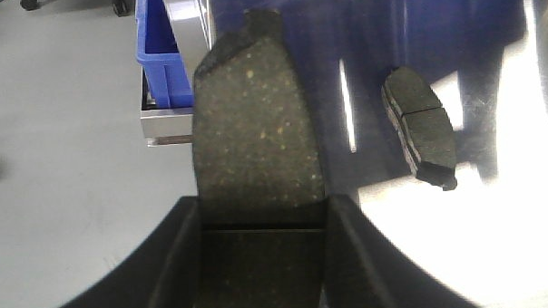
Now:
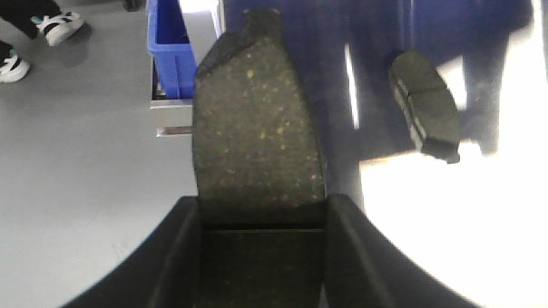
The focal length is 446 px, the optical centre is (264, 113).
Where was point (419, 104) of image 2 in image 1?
[414, 125]
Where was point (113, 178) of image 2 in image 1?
[105, 187]
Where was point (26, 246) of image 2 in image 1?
[17, 259]
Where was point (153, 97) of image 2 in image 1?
[143, 107]
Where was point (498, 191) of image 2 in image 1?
[497, 217]
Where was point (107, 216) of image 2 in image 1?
[99, 226]
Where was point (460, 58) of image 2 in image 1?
[455, 75]
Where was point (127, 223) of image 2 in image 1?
[119, 233]
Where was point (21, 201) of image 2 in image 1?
[11, 212]
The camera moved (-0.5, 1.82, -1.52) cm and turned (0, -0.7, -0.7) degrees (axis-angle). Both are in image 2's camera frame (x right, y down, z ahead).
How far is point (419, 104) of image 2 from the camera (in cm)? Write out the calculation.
Match in image 1: (414, 125)
Lens distortion: small
Without the rotation = (414, 125) rotated by (0, 0.7, 0.7) degrees = (420, 127)
Parallax in y = 127 - 104 = 23 px
Pixels from centre = 127 - 113 = 14 px
Depth = (focal length * move down - pixels from centre * move ahead) / parallax = (446 * 1.82 - 14 * (-1.52)) / 23 = (811.72 - (-21.28)) / 23 = 833 / 23 = 36.2 cm
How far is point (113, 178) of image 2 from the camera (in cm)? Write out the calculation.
Match in image 1: (105, 187)
Lens distortion: small
Without the rotation = (105, 187) rotated by (0, 0.7, 0.7) degrees = (110, 185)
Parallax in y = 185 - 178 = 7 px, too small to triangulate
Estimated depth ≈ 129.8 cm
